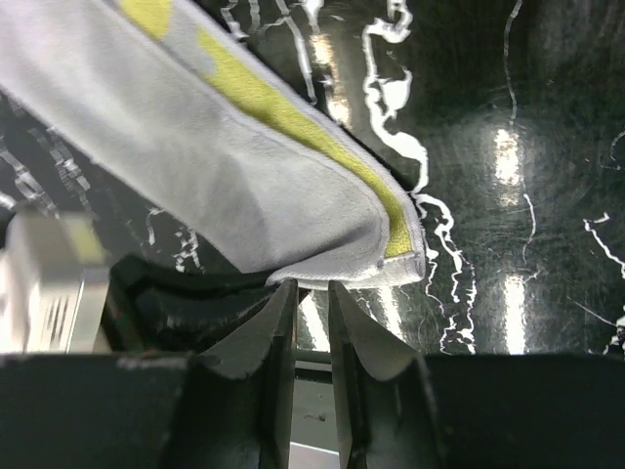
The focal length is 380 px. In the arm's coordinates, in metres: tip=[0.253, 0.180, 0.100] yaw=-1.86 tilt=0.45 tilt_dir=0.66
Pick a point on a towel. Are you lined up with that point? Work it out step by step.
Towel: pixel (142, 82)
Going straight down, the gripper lands at: (370, 188)
Offset right in the picture ≈ -0.148 m
Offset up in the picture ≈ 0.047 m
Picture right, in the arm's axes = (cos(yaw), sin(yaw)) = (cos(-1.86), sin(-1.86)) = (-0.285, -0.958)
Picture up, in the arm's axes = (-sin(yaw), cos(yaw)) = (0.958, -0.285)
Move = offset right × picture right + offset up × picture up = -0.148 × (-0.285, -0.958) + 0.047 × (0.958, -0.285) = (0.087, 0.128) m
Goal = tip + move = (0.253, 0.180) + (0.087, 0.128) = (0.340, 0.308) m
Distance to move = √(0.087² + 0.128²) = 0.155 m
Lined up (within 0.02 m)? 0.155 ≥ 0.02, so no
